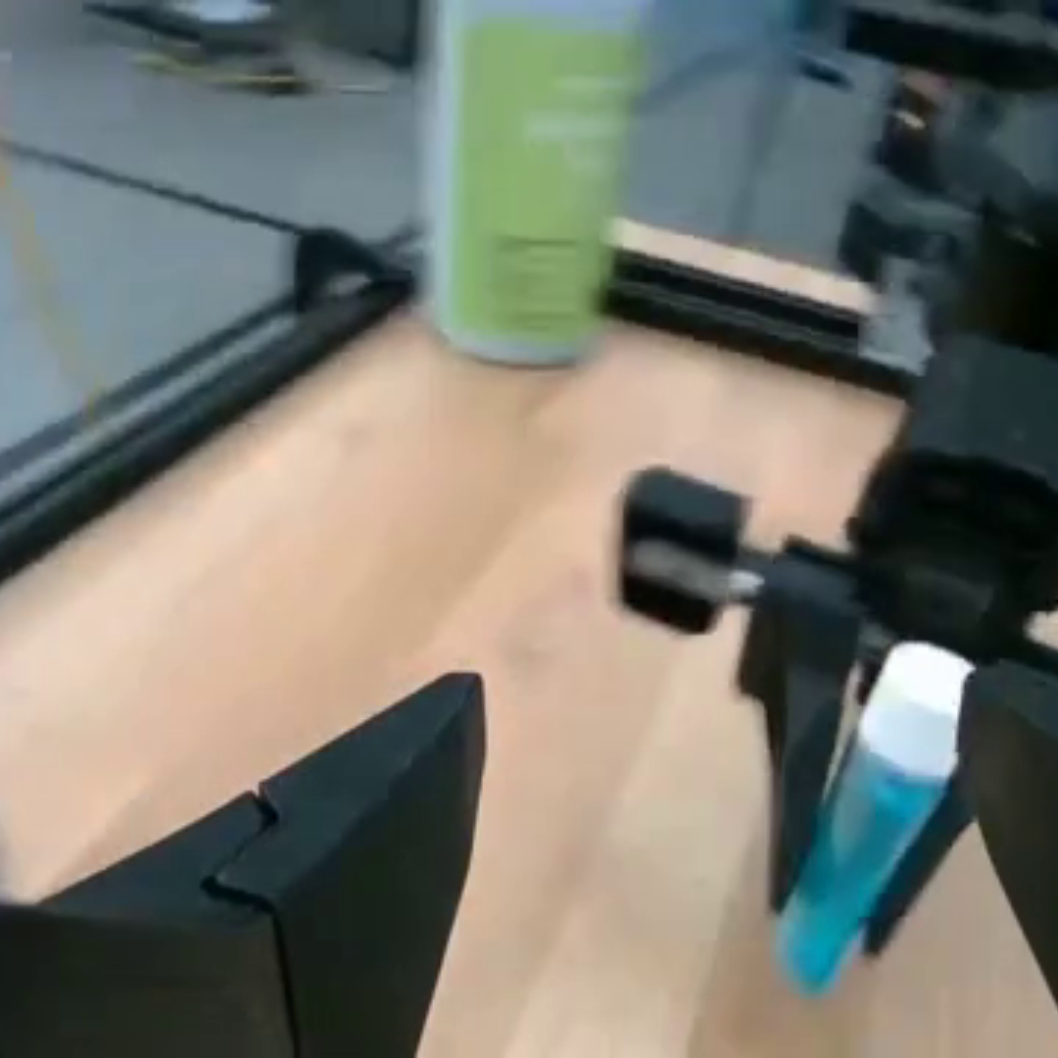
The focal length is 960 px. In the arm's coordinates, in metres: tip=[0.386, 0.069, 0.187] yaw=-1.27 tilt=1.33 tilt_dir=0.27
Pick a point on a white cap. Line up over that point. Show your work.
White cap: at (912, 706)
Spot straight below the gripper: below the image
Offset right in the image: about 0.057 m
Offset up in the image: about 0.067 m
Image right, in the arm's axes = (cos(yaw), sin(yaw)) = (cos(-1.27), sin(-1.27)) = (0.296, -0.955)
Image up, in the arm's axes = (-sin(yaw), cos(yaw)) = (0.955, 0.296)
Move = offset right * image right + offset up * image up = 0.057 * (0.296, -0.955) + 0.067 * (0.955, 0.296) = (0.081, -0.035) m
Goal = tip + move = (0.386, 0.069) + (0.081, -0.035) = (0.467, 0.034) m
Distance to move = sqrt(0.081^2 + (-0.035)^2) = 0.088 m
Lined up before moving (within 0.02 m)? 0.088 >= 0.02, so no
